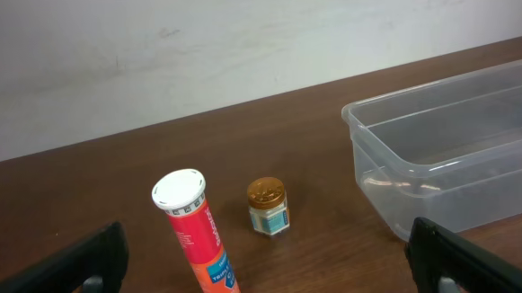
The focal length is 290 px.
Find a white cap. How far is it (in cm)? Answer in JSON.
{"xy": [181, 186], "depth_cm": 17.8}
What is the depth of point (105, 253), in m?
0.083
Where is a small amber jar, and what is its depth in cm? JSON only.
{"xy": [266, 190], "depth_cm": 29.4}
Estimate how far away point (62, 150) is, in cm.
57.2
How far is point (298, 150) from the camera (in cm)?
44.0
